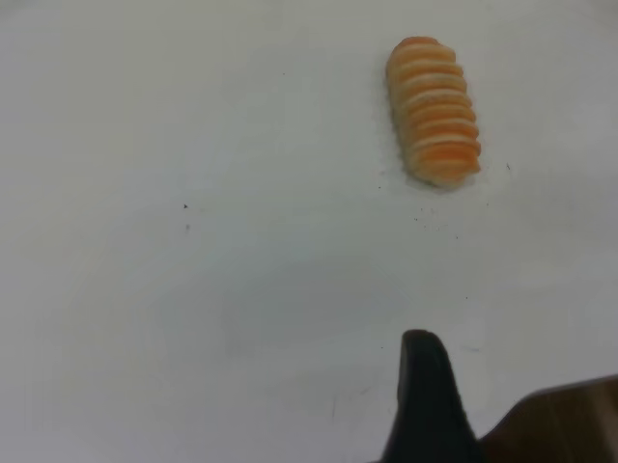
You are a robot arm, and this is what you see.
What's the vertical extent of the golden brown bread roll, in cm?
Its top is 4.0 centimeters up.
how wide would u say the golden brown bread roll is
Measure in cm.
The golden brown bread roll: about 6.5 centimeters.
